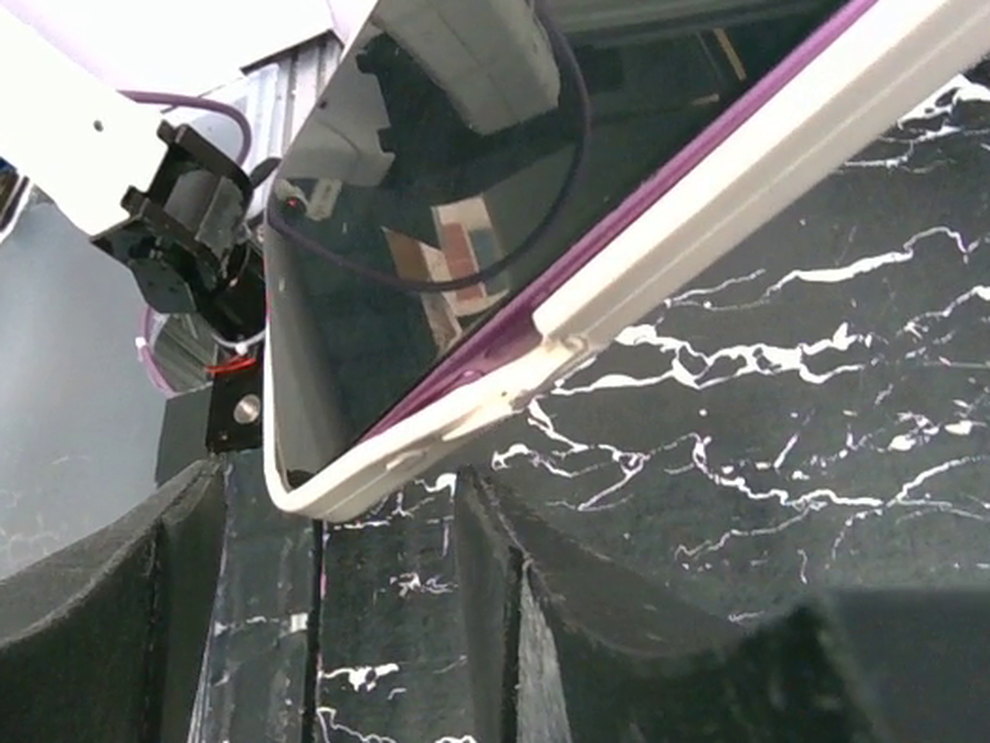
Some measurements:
How far do I need to slide sideways to line up with the phone at pixel x=608, y=82?
Right 3.0 cm.
